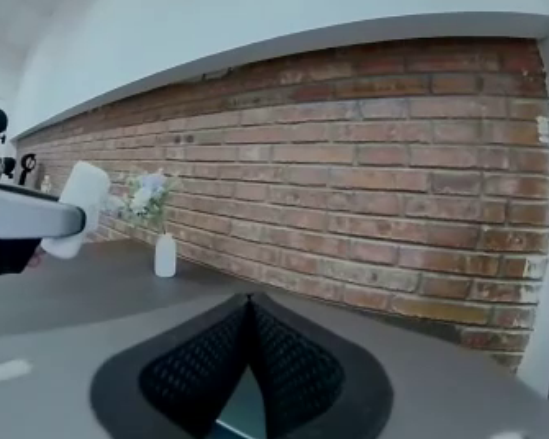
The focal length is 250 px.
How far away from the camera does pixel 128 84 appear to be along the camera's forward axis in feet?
2.642

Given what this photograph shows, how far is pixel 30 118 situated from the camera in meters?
1.653

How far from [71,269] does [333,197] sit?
2.649 ft

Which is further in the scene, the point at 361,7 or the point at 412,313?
the point at 412,313

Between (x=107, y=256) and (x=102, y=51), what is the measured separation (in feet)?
3.344

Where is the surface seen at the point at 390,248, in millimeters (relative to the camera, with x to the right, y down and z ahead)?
(273, 72, 567)

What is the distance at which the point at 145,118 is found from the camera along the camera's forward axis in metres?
0.959

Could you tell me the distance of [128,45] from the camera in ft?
2.558

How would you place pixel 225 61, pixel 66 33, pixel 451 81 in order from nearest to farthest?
pixel 451 81 → pixel 225 61 → pixel 66 33

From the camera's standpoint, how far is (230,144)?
29.57 inches

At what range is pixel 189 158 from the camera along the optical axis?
0.839m

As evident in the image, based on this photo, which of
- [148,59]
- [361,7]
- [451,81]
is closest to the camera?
[361,7]

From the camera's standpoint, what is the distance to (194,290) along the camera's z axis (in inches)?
25.47

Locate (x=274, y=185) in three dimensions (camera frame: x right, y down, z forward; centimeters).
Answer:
(0.1, -9.4, 69.2)

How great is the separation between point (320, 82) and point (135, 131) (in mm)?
884

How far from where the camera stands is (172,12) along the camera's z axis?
0.648 metres

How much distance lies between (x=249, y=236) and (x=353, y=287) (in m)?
0.320

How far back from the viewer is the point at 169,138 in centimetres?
88.4

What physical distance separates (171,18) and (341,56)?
62.8cm

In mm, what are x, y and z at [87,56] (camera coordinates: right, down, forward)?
(-1058, -889, 972)

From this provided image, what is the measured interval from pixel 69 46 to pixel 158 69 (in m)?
1.265

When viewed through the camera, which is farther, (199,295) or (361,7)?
(199,295)

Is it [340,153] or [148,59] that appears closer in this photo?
[340,153]
